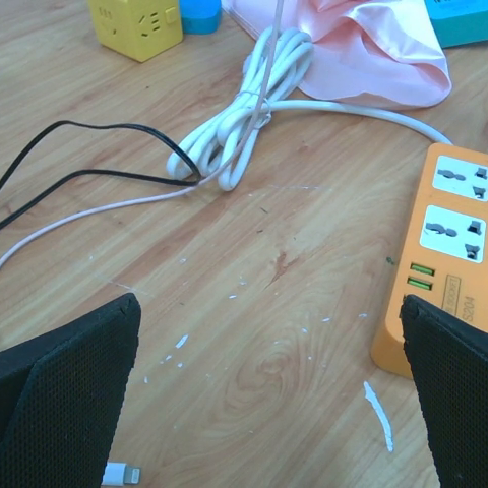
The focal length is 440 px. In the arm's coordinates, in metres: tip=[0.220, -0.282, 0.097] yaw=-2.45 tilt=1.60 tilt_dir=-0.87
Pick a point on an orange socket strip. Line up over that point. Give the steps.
Orange socket strip: at (447, 263)
Going straight down, the gripper lands at: (268, 404)
Gap right in the image ~ 0.092 m
Gap up in the image ~ 0.064 m
Image right, in the arm's axes = (cos(yaw), sin(yaw)) = (cos(-2.45), sin(-2.45)) = (-0.770, -0.638)
Image up, in the arm's axes = (-sin(yaw), cos(yaw)) = (0.638, -0.770)
Move = gap right * image right + gap up * image up = 0.092 * (-0.770, -0.638) + 0.064 * (0.638, -0.770) = (-0.030, -0.108) m
Target = tip + move = (0.220, -0.282) + (-0.030, -0.108) = (0.190, -0.390) m
Distance to move = sqrt((-0.030)**2 + (-0.108)**2) = 0.112 m
Already lined up (within 0.02 m)? 0.112 >= 0.02, so no
